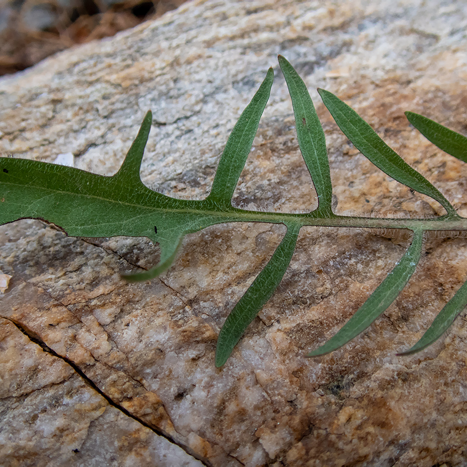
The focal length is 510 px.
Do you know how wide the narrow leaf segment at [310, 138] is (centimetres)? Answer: 0.4 centimetres
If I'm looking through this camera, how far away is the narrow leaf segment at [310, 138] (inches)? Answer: 2.8 inches
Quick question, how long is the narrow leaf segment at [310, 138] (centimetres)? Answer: 2.3 centimetres
